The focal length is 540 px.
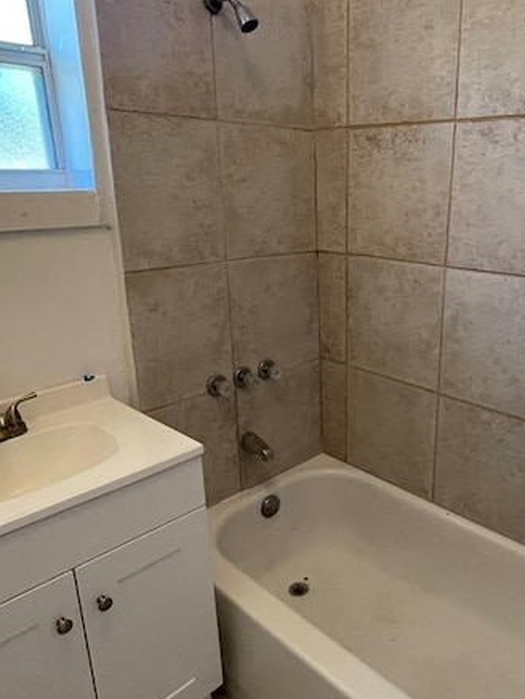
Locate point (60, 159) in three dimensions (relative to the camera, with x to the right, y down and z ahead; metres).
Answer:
(-0.49, -0.48, 1.49)

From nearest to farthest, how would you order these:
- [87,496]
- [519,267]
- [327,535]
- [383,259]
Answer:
[87,496] → [519,267] → [383,259] → [327,535]

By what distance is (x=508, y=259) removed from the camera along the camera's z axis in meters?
1.33

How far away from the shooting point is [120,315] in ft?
4.97

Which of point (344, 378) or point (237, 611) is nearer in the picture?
point (237, 611)

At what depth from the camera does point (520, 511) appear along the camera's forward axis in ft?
4.81

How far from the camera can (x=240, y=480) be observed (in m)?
1.84

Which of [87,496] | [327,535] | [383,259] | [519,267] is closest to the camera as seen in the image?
[87,496]

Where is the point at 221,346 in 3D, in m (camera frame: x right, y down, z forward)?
(-0.11, -0.01, 1.69)

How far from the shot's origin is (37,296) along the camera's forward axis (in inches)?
55.5

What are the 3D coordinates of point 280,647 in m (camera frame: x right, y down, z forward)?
(0.05, 0.68, 1.25)

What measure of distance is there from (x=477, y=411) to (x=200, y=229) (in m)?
0.95

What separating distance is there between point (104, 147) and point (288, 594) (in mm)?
1427

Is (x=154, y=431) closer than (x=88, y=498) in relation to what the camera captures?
No

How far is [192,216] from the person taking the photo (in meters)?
1.55

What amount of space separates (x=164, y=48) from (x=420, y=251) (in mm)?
846

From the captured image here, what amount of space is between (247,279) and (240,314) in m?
0.11

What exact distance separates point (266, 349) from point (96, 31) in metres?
0.95

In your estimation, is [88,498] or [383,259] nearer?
[88,498]

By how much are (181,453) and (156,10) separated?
3.51 feet

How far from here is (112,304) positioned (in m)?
1.50

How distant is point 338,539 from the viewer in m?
1.96

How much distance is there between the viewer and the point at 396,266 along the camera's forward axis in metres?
1.61
